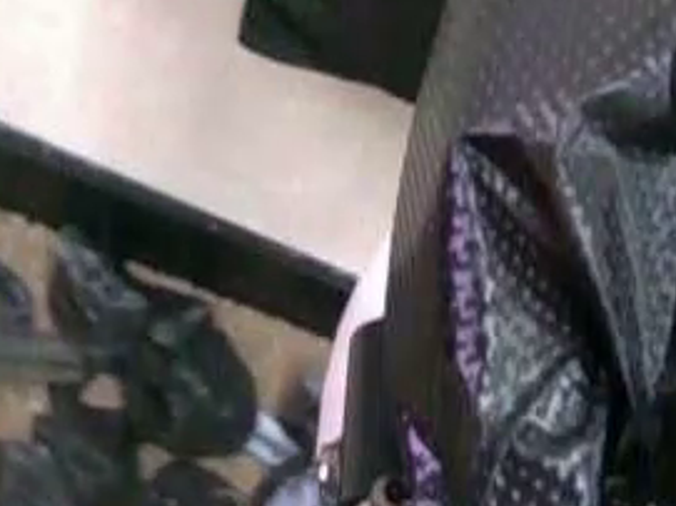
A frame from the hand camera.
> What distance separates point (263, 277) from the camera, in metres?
0.541 m.
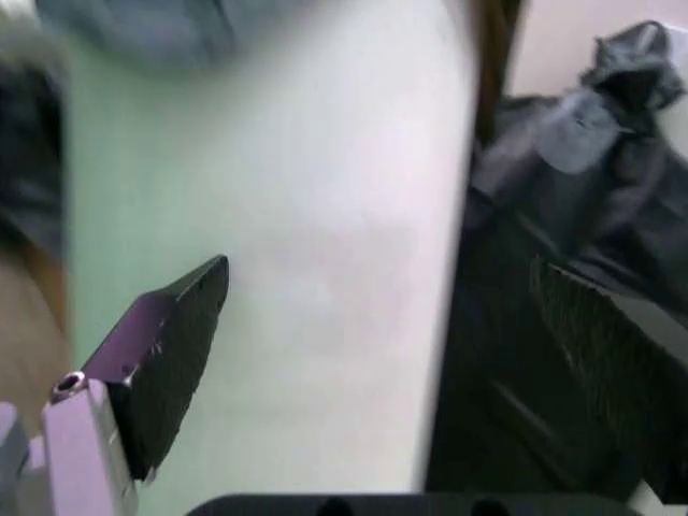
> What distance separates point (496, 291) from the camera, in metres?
0.345 m.
